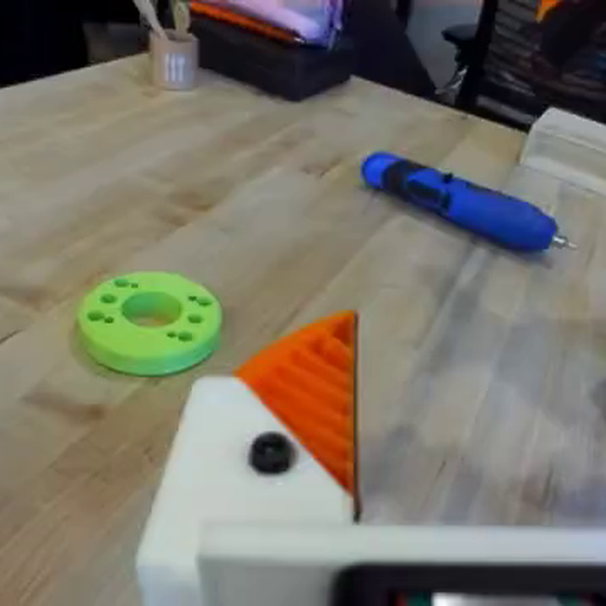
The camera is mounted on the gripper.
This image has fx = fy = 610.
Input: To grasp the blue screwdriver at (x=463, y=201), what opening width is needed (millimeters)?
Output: 45 mm
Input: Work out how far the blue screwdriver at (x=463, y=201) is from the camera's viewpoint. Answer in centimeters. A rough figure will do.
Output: 60 cm
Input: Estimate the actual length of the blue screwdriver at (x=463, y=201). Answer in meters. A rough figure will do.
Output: 0.23 m
